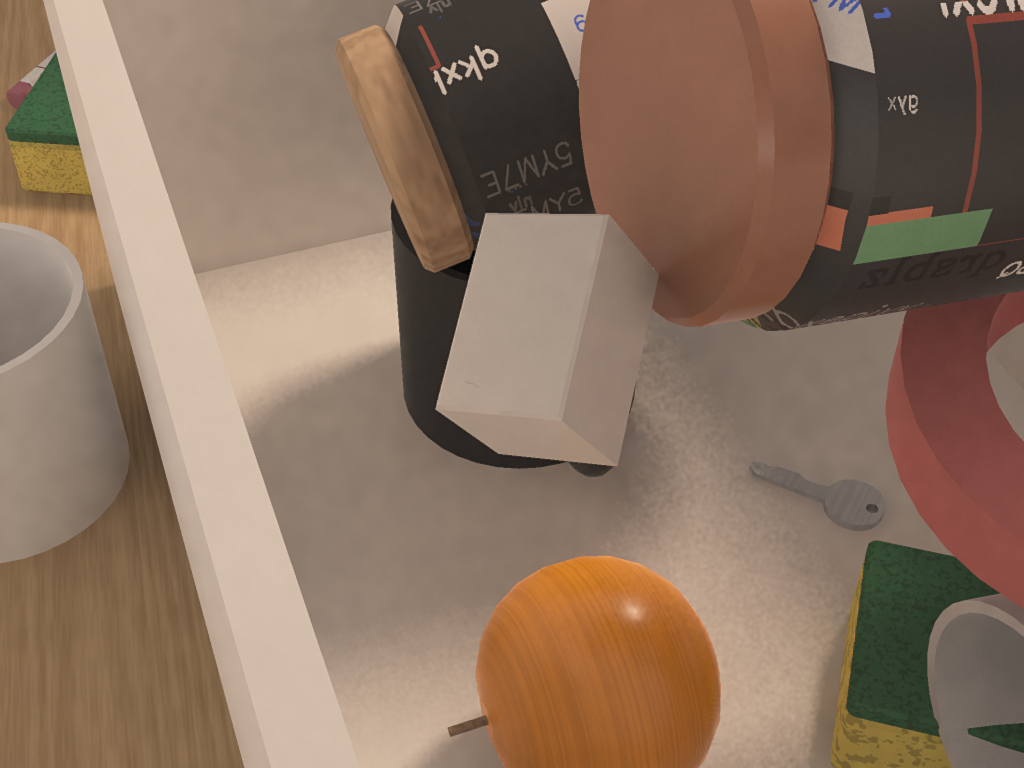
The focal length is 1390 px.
A string stretched from the key at (835, 498) to pixel (350, 500) would measure 0.158 m.
Comparing how far the block at (550, 337) and the key at (835, 498) are from the camera, the nearer is the block.
Relative to the camera, pixel (350, 500) sits at a depth of 0.454 m.
The range from the camera to pixel (318, 145) is 0.519 m.
Between pixel (982, 757) and the block at (550, 337), the distance is 0.185 m.
Pixel (982, 757) is at a depth of 0.353 m.
Pixel (377, 721) has a depth from the camera of 0.394 m.
Between pixel (948, 62) and pixel (420, 698), the distance is 0.240 m.
